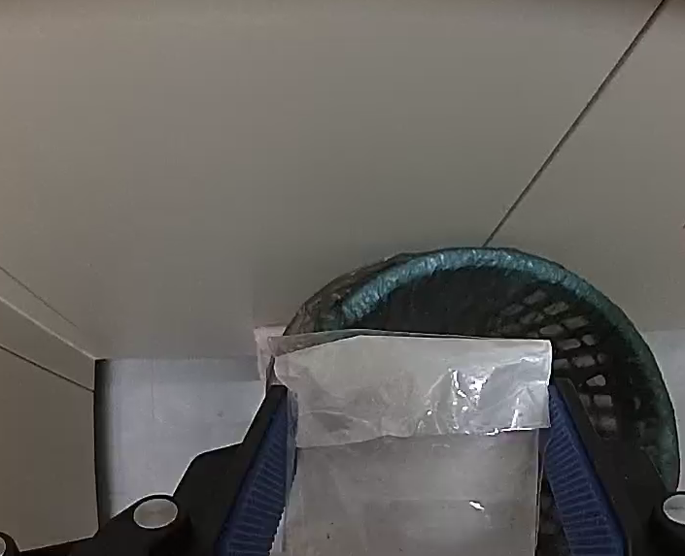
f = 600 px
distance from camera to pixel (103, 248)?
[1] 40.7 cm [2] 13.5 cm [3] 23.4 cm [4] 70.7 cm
[1] 40.7 cm
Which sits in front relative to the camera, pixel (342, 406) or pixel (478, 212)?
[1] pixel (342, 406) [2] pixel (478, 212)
[1] pixel (342, 406)
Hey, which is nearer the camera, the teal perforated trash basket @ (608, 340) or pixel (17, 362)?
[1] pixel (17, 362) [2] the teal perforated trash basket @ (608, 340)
[2] the teal perforated trash basket @ (608, 340)
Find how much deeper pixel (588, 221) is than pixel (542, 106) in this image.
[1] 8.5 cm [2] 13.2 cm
[2] 13.2 cm
